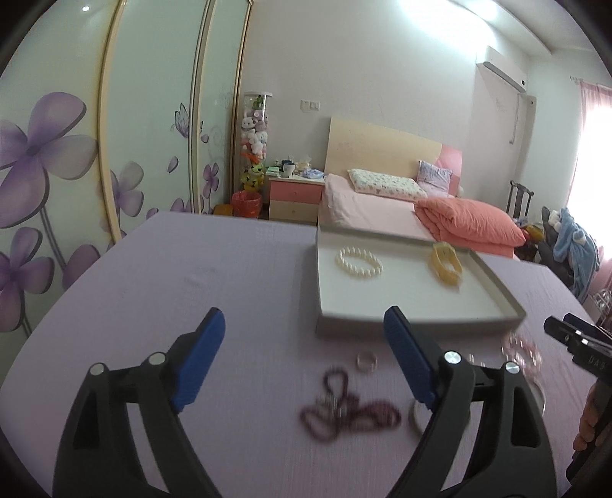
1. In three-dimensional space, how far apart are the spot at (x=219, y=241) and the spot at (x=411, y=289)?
310 millimetres
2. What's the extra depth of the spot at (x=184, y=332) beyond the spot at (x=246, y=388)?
38 millimetres
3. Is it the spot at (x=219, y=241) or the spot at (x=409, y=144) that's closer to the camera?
the spot at (x=219, y=241)
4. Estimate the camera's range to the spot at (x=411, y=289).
318 millimetres
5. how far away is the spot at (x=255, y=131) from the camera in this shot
1805 millimetres
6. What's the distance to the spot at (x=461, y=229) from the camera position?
1084 millimetres
